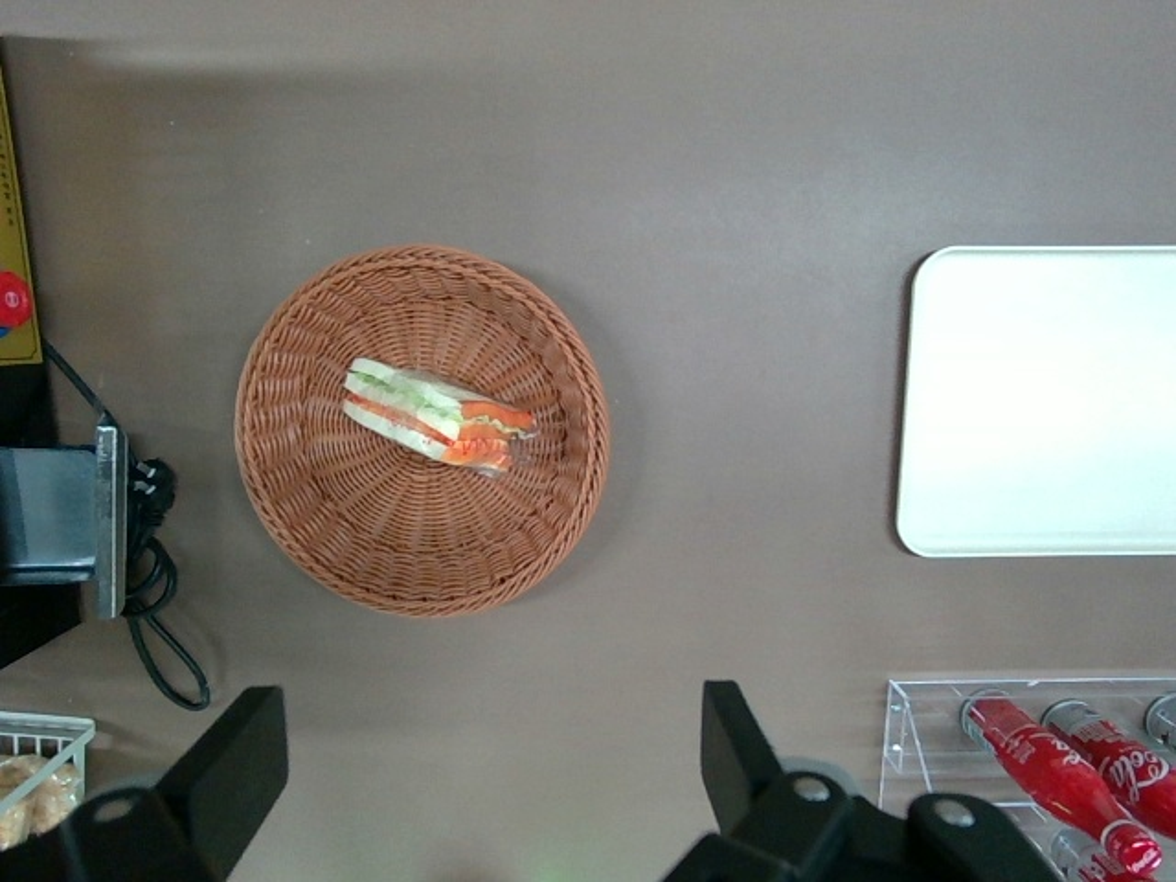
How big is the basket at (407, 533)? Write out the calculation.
True size ≈ 28.9 cm
Edges: (236, 430), (607, 430)
Size in the image = 607 - 236 = 371 px
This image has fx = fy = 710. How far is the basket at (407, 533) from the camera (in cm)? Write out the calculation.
Depth = focal length × true size / size in the image = 710 × 28.9 / 371 = 55.3 cm
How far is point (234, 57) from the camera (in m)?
0.56
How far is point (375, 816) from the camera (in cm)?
66.9
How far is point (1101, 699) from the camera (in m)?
0.65
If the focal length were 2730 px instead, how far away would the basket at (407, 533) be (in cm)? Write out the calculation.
Depth = focal length × true size / size in the image = 2730 × 28.9 / 371 = 212.7 cm
